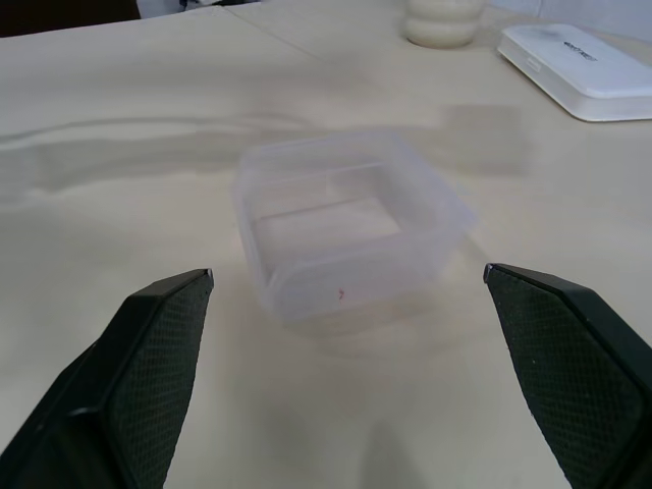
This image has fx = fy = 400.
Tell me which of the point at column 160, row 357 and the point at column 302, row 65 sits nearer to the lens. The nearer to the camera, of the point at column 160, row 357 and the point at column 302, row 65, is the point at column 160, row 357.
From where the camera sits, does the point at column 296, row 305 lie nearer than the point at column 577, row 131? yes
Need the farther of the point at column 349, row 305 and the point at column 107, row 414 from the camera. Of the point at column 349, row 305 and the point at column 107, row 414, the one sitting further away is the point at column 349, row 305.
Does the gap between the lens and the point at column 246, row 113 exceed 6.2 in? yes
